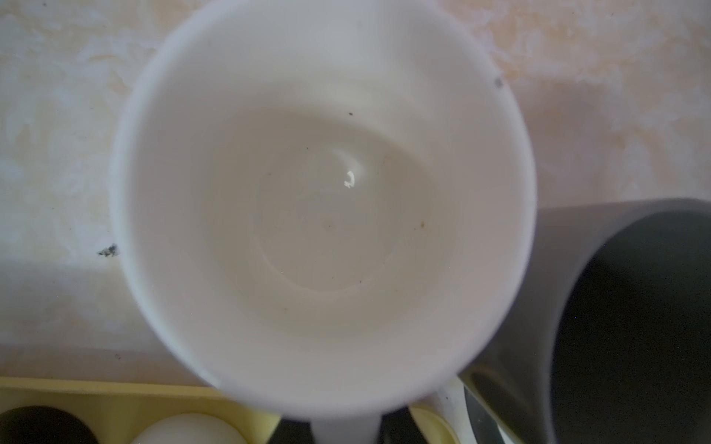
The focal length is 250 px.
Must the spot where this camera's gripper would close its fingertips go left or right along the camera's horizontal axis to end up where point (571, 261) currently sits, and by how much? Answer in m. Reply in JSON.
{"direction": "right", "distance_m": 0.055}

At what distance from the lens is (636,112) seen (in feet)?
0.628

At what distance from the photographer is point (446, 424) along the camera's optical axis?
0.154 metres

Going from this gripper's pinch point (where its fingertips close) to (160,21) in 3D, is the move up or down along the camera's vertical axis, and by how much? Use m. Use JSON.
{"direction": "up", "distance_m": 0.165}

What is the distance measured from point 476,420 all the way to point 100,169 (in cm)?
25.4

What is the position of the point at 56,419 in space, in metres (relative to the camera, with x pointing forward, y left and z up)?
(0.140, 0.162, -0.110)

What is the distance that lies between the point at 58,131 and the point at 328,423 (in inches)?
8.52

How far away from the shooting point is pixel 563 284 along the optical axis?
5.8cm

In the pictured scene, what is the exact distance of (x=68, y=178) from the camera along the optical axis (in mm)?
151

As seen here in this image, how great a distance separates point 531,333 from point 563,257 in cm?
1.9

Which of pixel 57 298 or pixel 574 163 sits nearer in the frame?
pixel 57 298

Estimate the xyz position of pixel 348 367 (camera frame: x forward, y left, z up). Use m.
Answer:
(0.062, -0.001, -0.036)

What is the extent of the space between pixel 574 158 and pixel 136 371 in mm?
324

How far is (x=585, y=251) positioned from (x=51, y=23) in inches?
11.17

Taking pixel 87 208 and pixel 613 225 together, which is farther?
pixel 87 208

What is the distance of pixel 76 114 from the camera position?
0.504 feet

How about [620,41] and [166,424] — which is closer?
[166,424]

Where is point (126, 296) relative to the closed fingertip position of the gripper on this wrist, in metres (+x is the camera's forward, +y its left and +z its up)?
(0.057, 0.132, 0.002)

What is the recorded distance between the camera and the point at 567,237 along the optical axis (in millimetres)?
64

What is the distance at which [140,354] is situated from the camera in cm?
15.0

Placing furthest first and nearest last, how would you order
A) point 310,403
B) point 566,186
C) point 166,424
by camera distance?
point 566,186, point 166,424, point 310,403

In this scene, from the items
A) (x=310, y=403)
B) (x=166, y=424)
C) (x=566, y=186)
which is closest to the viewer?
(x=310, y=403)

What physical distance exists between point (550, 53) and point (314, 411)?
25.8 centimetres

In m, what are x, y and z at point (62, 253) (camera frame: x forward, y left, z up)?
(0.149, 0.170, -0.024)

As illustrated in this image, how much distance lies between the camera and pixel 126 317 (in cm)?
15.1

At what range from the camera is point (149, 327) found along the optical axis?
15.2 cm

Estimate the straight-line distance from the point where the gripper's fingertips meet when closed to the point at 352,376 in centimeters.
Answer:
3.9
